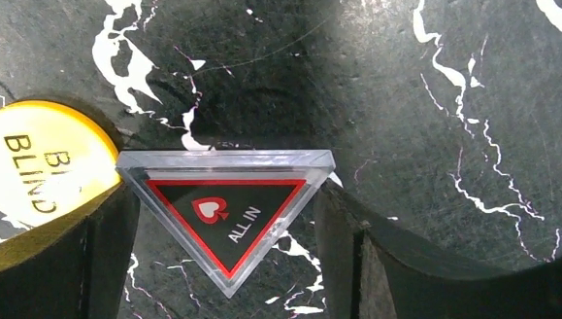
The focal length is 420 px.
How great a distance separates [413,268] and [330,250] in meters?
0.05

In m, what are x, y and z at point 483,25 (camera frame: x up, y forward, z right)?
(0.040, 0.127, 0.060)

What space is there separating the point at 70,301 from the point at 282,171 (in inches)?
2.94

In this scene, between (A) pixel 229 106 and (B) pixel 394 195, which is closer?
(A) pixel 229 106

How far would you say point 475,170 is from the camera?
15.5 cm

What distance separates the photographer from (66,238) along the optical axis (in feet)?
0.29

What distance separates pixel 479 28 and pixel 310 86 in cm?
5.3

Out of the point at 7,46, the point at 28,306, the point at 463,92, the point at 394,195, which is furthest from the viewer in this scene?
the point at 394,195

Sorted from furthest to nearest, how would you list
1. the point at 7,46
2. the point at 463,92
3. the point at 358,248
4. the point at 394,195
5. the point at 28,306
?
the point at 394,195 → the point at 463,92 → the point at 7,46 → the point at 358,248 → the point at 28,306

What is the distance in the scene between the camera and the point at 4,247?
0.273 feet

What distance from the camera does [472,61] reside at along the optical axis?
0.13 meters

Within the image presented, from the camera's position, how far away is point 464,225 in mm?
169

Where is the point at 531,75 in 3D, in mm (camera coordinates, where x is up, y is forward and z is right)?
(27, 137, 79)

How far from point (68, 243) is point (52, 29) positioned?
0.07 meters

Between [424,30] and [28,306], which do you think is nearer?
[28,306]

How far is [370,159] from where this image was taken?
0.489ft

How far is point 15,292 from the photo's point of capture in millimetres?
67

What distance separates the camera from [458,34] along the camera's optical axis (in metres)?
0.13

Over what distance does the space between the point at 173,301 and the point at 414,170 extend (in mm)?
113

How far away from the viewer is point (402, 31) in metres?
0.13

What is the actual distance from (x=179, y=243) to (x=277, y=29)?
0.09 meters

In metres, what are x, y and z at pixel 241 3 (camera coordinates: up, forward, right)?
(0.045, 0.118, -0.012)
